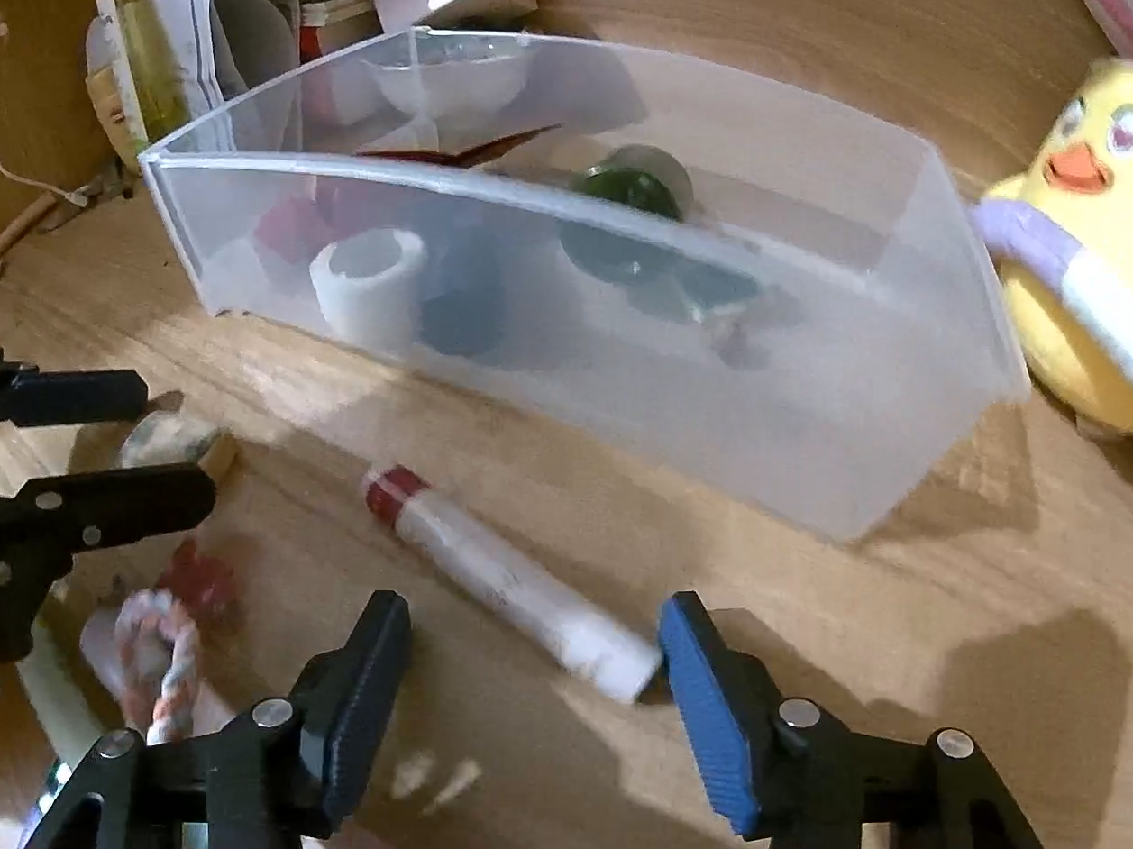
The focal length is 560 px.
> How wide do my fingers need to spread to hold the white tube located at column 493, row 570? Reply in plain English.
Somewhere near 15 mm.
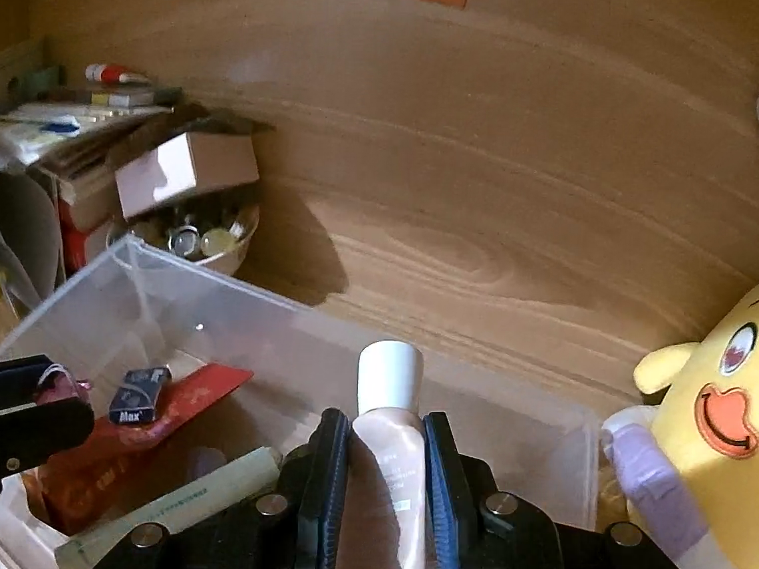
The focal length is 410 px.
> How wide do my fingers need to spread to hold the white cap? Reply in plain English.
Somewhere near 20 mm.
